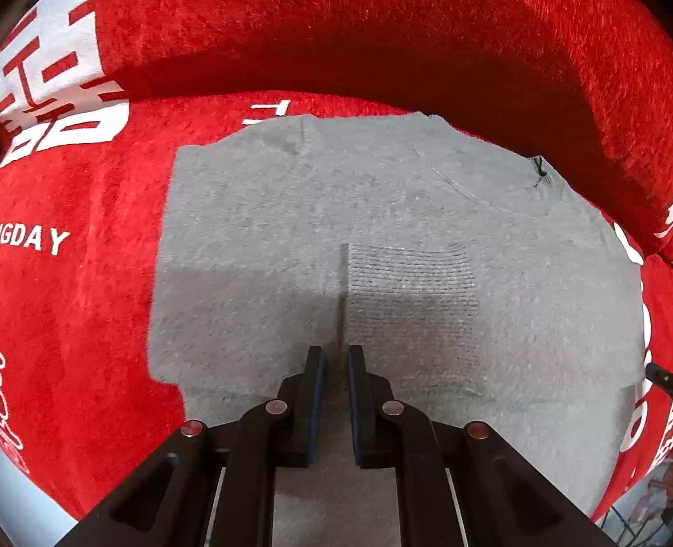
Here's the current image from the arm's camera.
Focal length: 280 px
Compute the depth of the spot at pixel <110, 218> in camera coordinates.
6.6 in
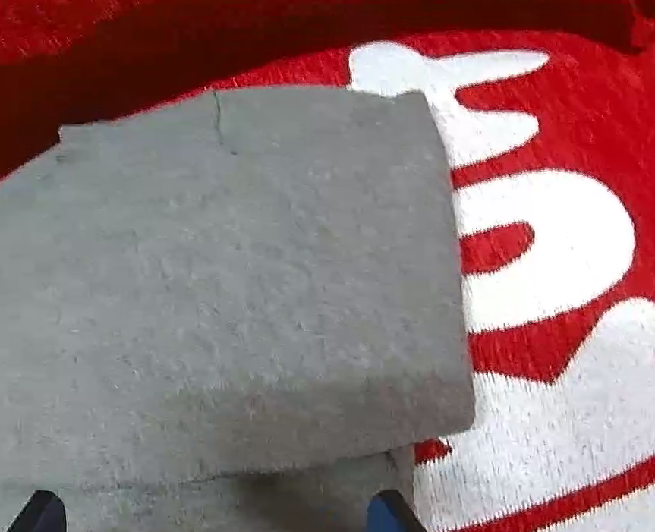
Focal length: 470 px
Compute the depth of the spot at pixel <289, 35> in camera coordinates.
9.3 in
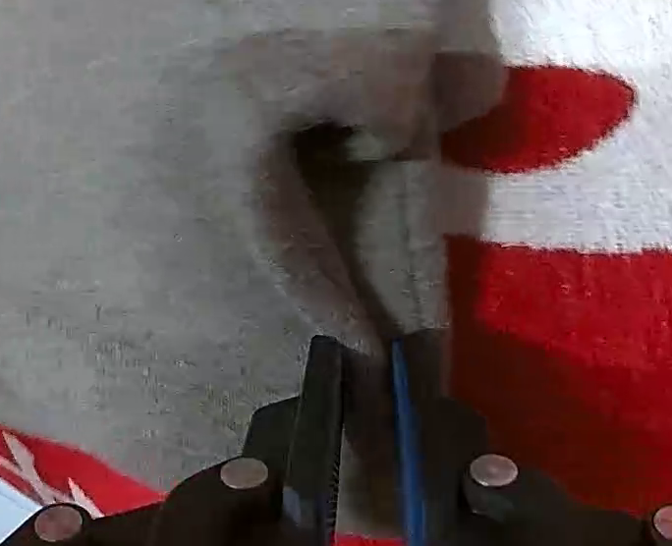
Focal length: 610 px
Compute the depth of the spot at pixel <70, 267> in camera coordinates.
5.7 in
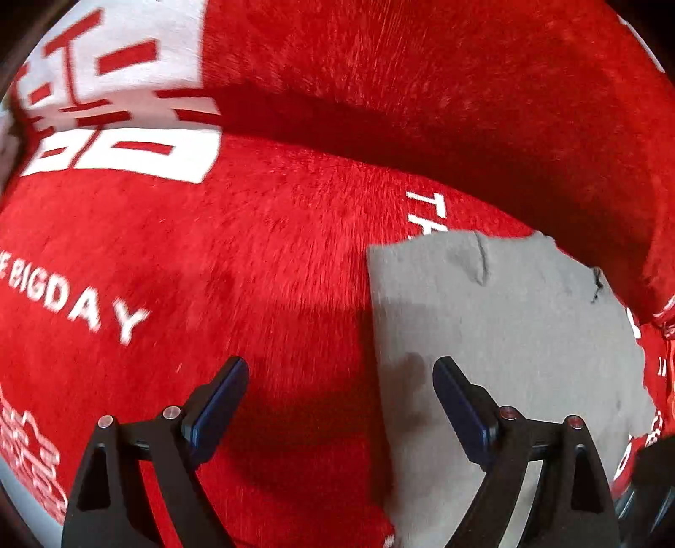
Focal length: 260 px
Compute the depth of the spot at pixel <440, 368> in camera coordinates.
4.1 in
